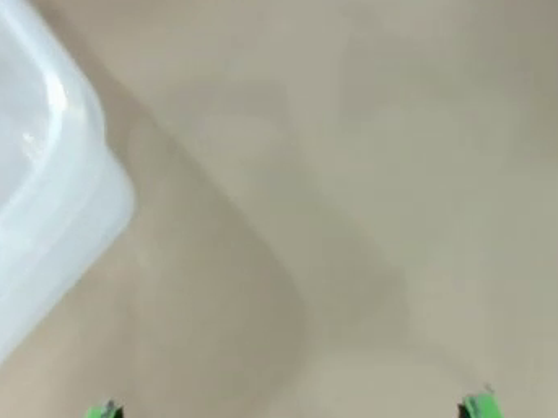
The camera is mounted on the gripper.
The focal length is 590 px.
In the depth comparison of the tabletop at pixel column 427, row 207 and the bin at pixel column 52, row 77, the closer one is the bin.
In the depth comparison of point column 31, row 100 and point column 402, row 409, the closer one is point column 402, row 409.
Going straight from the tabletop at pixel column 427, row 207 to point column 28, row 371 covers 221mm.
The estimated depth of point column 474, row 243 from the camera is 270mm.
